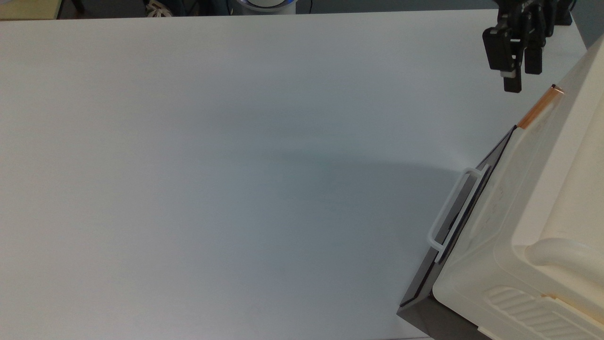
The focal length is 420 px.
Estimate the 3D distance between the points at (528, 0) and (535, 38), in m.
0.075
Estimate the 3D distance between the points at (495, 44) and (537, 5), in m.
0.077
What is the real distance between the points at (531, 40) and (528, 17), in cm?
7.4
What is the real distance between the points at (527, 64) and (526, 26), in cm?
9.2
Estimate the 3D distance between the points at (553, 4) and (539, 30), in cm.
4.3
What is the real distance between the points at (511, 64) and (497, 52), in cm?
2.5
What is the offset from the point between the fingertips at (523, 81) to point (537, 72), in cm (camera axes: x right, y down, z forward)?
2.3, -1.3, 0.5
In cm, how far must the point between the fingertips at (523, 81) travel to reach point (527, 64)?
2.9
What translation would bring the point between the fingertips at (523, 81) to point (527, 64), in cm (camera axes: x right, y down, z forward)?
1.1, -2.6, 0.9
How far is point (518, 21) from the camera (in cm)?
52.1
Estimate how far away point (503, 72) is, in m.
0.563
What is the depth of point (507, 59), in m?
0.528
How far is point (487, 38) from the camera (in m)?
0.522
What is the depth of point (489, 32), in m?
0.516
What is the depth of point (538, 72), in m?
0.594
